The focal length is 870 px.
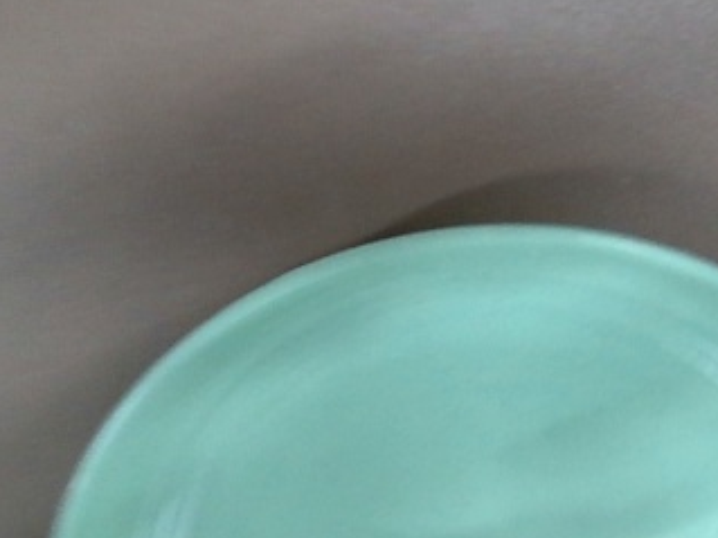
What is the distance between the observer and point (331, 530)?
201 millimetres

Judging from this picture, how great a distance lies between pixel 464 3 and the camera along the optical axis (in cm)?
17.6

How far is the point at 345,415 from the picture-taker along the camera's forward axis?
19.3 cm

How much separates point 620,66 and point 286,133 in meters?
0.069

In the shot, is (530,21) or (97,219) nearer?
(530,21)

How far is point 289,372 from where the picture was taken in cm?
18.9

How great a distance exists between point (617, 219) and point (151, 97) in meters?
0.100

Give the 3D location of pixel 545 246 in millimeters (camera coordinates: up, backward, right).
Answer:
(4, -162, 35)

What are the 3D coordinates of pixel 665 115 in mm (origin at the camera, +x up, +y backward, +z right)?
(32, -175, 63)

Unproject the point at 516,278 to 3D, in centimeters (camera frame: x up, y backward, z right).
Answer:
(-0.2, -17.5, 3.2)

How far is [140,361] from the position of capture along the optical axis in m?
0.202

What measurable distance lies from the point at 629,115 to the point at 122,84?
103mm

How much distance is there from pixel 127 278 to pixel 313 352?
0.146 ft

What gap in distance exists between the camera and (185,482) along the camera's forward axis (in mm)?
197

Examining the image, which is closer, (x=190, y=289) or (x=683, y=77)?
(x=683, y=77)

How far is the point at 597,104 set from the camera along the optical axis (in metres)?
0.177

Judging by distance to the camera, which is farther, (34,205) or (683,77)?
(34,205)

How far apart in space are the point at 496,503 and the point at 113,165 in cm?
11.1

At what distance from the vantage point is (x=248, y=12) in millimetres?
182

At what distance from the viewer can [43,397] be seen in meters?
0.207

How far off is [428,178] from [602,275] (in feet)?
0.137
